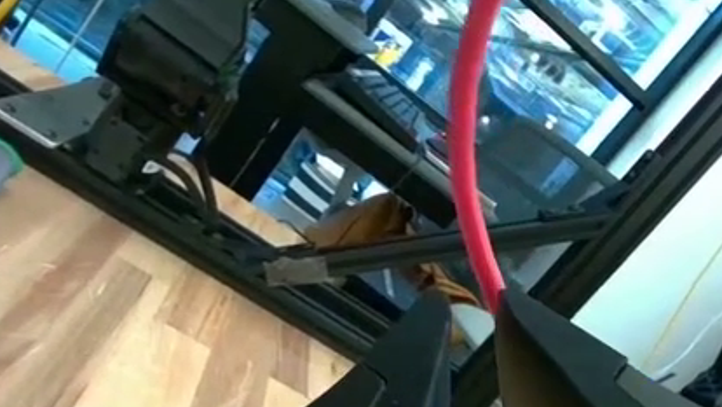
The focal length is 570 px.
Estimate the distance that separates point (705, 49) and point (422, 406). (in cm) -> About 360.5 cm apart.
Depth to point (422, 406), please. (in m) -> Approximately 0.062 m.
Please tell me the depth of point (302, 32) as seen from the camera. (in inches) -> Depth: 30.7 in.
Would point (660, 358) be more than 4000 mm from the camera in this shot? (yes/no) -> No.
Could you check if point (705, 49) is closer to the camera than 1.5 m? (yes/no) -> No.
